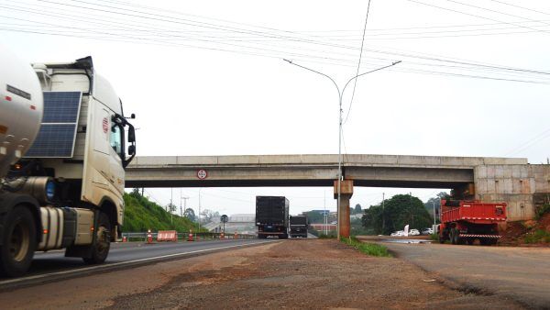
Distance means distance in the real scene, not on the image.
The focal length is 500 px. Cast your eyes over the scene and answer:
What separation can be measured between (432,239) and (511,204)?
301 inches

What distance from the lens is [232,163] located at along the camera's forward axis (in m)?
41.9

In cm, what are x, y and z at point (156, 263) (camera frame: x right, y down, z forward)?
(-292, 267, 1220)

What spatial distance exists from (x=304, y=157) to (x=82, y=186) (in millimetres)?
32225

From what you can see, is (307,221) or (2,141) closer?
(2,141)

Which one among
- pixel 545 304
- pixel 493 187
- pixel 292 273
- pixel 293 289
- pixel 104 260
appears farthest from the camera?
pixel 493 187

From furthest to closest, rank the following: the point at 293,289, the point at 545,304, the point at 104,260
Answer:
the point at 104,260 > the point at 293,289 > the point at 545,304

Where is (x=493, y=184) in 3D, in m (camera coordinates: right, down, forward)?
(17.00, 2.32, 38.62)

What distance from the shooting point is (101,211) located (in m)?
11.8

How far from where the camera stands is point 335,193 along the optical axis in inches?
1671

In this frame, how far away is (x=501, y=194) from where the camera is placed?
3834cm

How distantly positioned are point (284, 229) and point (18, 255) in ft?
126

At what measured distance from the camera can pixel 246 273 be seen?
990 cm

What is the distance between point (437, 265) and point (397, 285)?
456 cm

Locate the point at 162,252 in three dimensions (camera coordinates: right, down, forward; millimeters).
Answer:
(-3883, 3375, 17172)

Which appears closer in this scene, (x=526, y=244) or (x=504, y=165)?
(x=526, y=244)

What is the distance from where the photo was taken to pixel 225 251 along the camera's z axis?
61.0 ft

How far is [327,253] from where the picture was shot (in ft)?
55.8

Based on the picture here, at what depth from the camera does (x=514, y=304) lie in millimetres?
5863

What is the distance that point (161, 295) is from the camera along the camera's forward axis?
270 inches

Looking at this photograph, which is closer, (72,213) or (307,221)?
(72,213)

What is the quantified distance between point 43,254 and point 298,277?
10026 millimetres

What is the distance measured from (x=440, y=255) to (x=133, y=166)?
3093 cm
